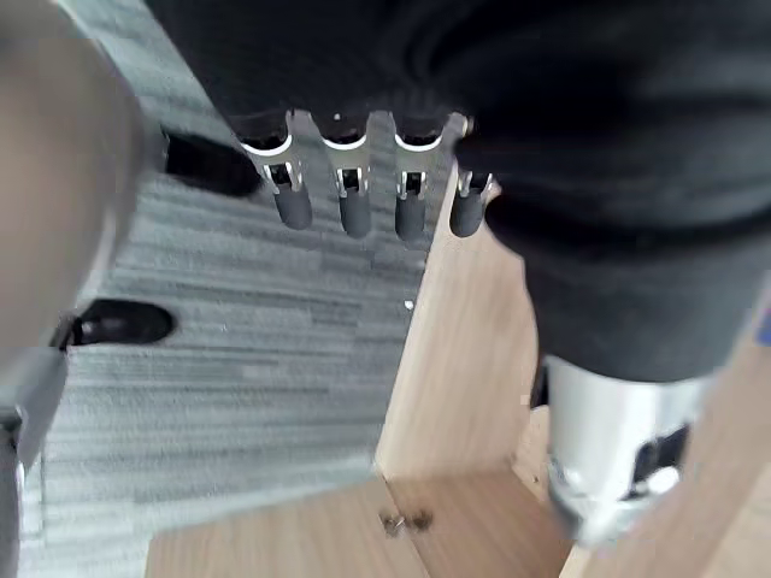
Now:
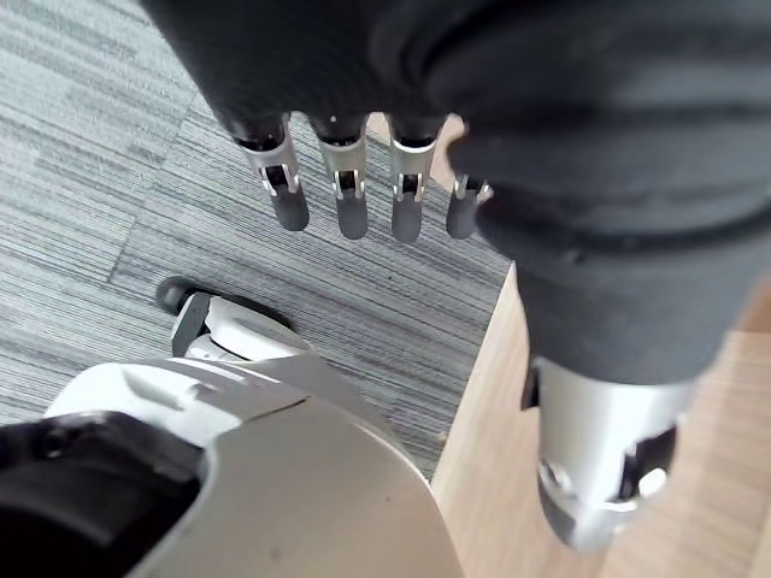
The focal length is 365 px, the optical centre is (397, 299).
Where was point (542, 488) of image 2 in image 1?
on the gripper
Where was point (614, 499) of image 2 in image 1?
on the gripper
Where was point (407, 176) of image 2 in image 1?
on the gripper
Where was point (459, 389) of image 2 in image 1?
[432, 221]
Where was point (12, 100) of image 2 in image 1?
out of view
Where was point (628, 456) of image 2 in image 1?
on the gripper
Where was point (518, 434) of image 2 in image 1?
[487, 253]
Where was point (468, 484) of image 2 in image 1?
[445, 300]
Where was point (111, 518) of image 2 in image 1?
moved
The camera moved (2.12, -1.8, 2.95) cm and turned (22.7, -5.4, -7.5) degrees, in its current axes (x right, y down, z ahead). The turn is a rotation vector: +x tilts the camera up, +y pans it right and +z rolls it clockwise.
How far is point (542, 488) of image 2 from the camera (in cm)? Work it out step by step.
In image 1: it moves with the camera, so can't triangulate
Depth by eye ≈ 8.2 cm
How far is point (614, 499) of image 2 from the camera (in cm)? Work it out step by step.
In image 1: it moves with the camera, so can't triangulate
Depth by eye ≈ 7.4 cm
